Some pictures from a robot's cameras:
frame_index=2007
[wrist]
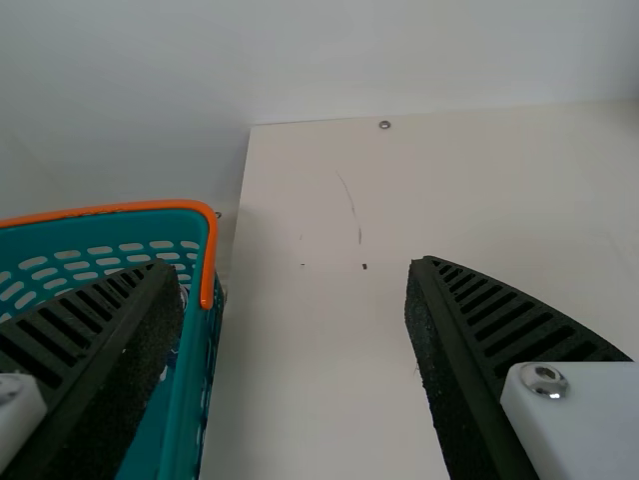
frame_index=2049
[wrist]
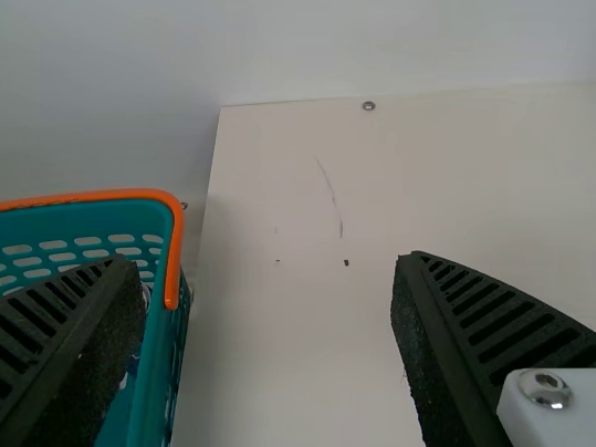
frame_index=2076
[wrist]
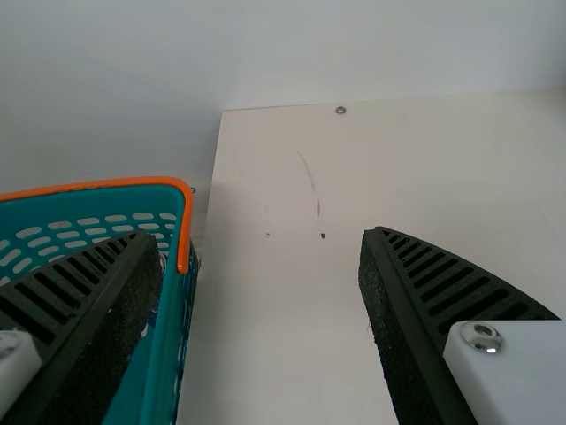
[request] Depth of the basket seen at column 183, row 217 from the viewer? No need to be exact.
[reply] 0.31 m.
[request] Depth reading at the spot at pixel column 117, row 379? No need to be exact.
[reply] 0.09 m.
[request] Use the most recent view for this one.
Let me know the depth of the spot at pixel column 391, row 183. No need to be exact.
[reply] 0.40 m.
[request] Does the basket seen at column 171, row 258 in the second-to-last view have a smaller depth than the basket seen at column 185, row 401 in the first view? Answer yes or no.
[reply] No.
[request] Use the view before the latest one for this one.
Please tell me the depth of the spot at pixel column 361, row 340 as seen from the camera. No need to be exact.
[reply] 0.32 m.
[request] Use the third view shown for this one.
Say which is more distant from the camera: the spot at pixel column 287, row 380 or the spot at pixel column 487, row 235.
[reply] The spot at pixel column 487, row 235.
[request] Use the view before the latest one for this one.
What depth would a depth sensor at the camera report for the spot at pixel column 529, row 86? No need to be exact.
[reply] 0.48 m.
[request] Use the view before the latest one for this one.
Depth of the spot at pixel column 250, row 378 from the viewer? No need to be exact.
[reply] 0.31 m.
